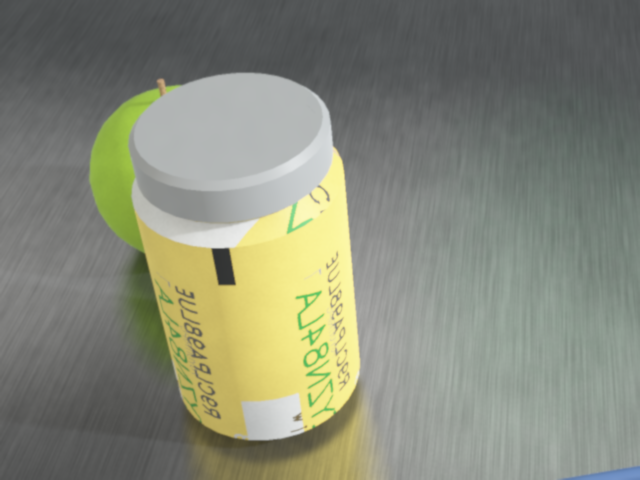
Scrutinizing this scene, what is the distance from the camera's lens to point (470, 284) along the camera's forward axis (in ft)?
1.325

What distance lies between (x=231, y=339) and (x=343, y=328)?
0.040 metres

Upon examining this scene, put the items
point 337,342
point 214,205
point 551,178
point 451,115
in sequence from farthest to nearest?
point 451,115, point 551,178, point 337,342, point 214,205

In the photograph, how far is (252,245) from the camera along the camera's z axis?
293 mm

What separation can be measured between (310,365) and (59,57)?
30.3cm

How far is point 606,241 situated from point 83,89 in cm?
27.4

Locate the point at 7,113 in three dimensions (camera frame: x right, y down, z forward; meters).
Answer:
(-0.156, -0.063, 0.526)

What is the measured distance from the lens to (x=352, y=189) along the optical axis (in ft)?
1.494

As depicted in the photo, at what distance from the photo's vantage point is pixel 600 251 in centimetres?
41.2

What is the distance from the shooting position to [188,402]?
35.5 centimetres

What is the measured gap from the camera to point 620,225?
42.3cm

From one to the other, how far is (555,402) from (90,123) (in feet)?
0.889

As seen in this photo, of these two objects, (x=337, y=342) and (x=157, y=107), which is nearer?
(x=157, y=107)

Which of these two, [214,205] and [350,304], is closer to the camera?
[214,205]

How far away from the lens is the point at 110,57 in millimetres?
560

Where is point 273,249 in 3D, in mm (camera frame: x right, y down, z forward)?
(-13, 3, 296)

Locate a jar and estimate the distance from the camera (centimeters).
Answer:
[248,252], 29.4 centimeters

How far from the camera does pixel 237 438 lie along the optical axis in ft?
1.167
